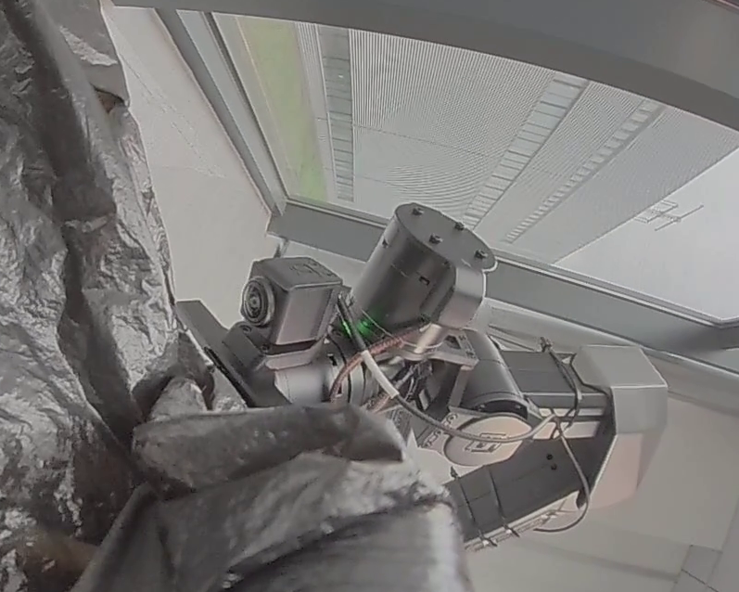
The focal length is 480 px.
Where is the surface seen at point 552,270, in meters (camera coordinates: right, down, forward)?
(0.687, -0.083, 1.877)

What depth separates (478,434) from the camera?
0.319 metres

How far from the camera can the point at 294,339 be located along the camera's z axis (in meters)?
0.230

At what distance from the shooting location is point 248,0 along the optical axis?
521 mm

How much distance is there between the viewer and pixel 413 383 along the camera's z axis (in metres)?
0.305

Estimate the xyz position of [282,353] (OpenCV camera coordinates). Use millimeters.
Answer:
(-40, 28, 232)

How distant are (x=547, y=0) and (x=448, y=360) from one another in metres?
0.460

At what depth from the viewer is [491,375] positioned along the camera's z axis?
1.052 feet

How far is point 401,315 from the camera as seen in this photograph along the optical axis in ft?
0.888

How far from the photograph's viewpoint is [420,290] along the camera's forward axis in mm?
263

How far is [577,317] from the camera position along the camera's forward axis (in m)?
1.863

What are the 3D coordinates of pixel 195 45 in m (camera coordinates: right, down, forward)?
(-0.303, -0.477, 0.794)

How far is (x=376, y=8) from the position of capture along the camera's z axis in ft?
1.716
